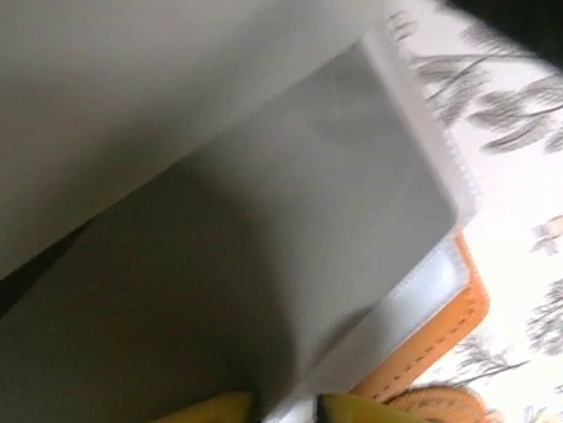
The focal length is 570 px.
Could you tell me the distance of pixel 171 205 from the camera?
0.088 meters

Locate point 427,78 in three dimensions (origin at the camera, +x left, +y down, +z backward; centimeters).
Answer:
(-2.6, -2.3, -9.9)

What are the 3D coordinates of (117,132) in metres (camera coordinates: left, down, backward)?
(0.023, -0.011, -0.080)

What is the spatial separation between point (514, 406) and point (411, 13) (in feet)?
0.345

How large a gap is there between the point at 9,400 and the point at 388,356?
7.0cm

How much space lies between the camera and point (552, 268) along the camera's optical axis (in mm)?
135

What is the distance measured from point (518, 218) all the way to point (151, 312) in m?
0.080

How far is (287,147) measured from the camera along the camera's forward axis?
0.308 feet

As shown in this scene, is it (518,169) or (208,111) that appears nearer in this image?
(208,111)

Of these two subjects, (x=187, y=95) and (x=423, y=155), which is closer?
(x=187, y=95)

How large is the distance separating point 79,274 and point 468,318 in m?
0.082

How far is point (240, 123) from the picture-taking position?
0.292 feet

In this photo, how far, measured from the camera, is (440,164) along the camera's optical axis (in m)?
0.107

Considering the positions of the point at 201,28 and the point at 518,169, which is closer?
the point at 201,28

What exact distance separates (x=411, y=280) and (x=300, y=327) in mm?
25

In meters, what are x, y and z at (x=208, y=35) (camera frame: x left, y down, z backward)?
(0.010, -0.025, -0.081)

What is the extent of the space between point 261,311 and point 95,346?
2.8 cm

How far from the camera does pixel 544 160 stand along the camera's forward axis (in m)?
0.121

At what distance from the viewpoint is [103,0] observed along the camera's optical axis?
7.2 centimetres

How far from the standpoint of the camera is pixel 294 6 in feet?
0.281

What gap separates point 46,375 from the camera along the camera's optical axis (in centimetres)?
8.8
